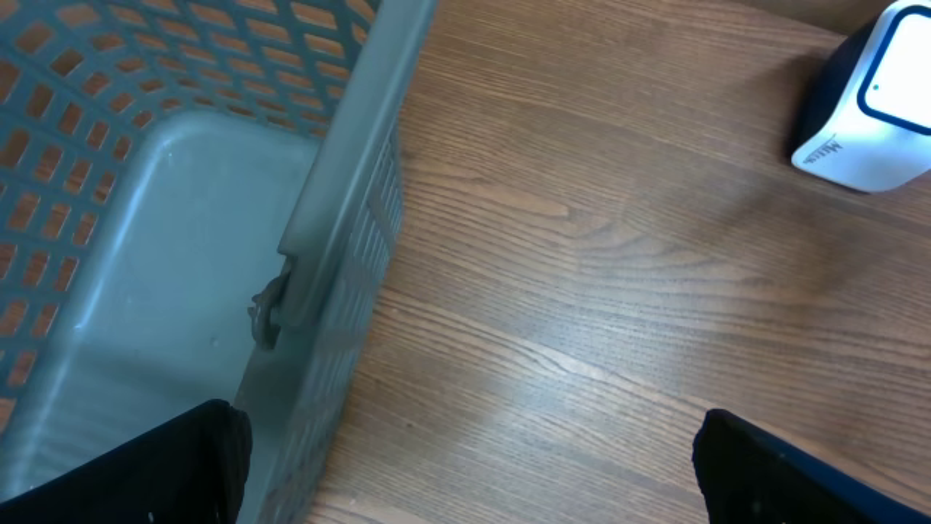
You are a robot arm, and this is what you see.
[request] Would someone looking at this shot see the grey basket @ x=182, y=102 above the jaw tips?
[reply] yes
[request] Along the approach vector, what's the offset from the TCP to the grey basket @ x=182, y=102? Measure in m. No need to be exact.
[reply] 0.34
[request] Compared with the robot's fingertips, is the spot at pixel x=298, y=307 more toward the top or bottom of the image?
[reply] top
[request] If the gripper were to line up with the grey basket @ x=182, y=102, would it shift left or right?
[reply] left
